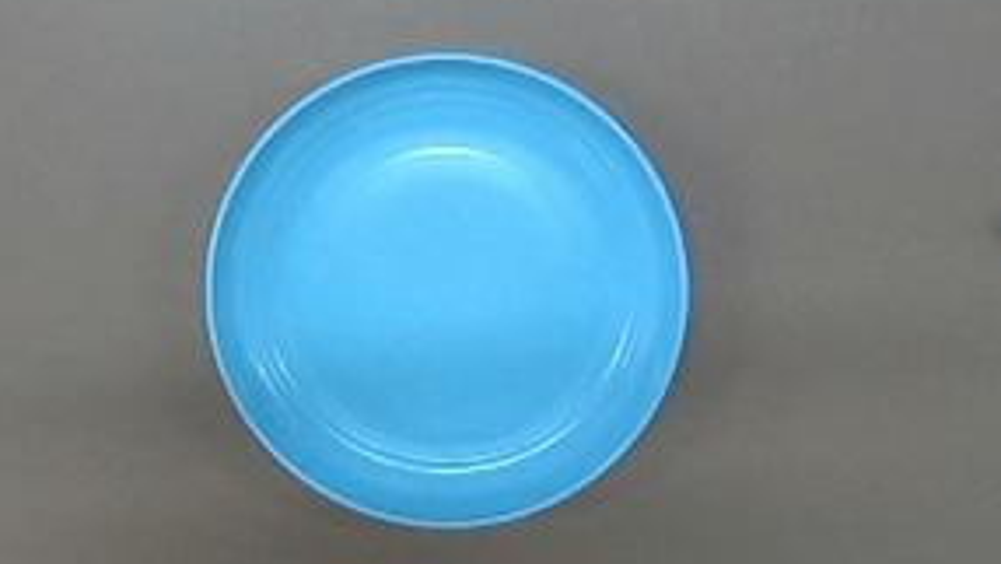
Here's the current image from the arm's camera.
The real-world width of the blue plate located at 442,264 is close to twenty centimetres.
